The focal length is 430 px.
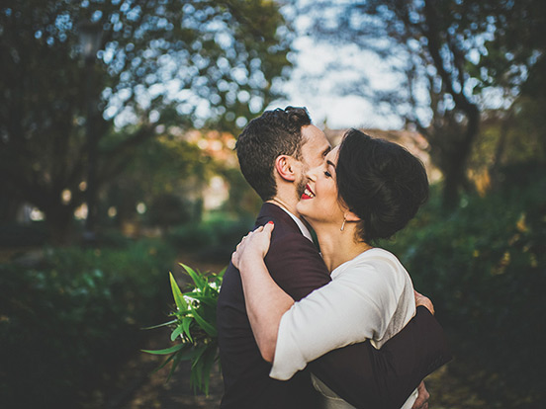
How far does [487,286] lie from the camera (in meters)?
4.40

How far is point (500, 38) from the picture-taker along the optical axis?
14.3ft

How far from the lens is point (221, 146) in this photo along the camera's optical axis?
37.4 feet

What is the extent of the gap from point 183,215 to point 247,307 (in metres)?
21.4

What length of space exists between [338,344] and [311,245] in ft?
1.40

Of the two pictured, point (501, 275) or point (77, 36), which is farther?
point (77, 36)

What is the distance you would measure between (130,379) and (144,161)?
8013mm

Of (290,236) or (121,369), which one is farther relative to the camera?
(121,369)

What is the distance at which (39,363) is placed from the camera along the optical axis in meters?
3.50

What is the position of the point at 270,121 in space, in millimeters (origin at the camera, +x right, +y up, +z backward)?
(-12, 403, -2053)

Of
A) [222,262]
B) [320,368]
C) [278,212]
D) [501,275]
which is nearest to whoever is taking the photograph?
[320,368]

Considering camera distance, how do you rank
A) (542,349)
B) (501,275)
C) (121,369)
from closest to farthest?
(542,349), (501,275), (121,369)

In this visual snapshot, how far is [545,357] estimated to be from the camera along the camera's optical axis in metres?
3.47

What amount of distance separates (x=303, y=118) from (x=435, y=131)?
1143 cm

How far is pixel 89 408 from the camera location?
4525 mm

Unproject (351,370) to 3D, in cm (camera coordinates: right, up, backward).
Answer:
(26, -56, -142)

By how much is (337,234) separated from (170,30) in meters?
6.69

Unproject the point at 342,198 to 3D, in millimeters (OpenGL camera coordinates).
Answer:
(295, 27, -1797)

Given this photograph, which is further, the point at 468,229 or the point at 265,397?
the point at 468,229

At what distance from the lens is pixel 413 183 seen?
5.77 ft

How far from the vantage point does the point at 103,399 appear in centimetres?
488

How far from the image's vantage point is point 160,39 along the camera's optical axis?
7.80 m

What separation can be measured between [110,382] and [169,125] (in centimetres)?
597
